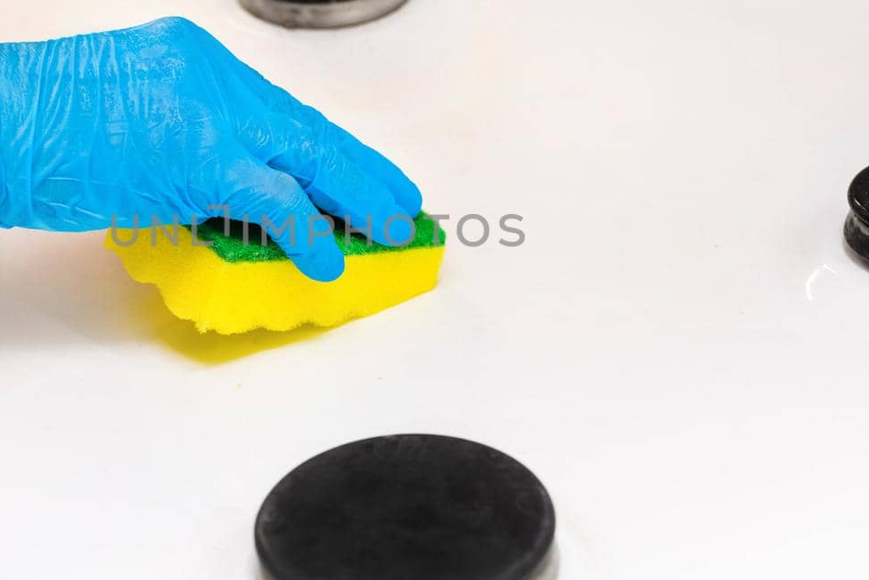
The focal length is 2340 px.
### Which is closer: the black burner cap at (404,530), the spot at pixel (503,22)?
black burner cap at (404,530)

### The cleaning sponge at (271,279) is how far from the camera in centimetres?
74.1

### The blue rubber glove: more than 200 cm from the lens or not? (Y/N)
N

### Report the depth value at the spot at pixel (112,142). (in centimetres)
74.5

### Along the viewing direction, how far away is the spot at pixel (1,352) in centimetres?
75.9

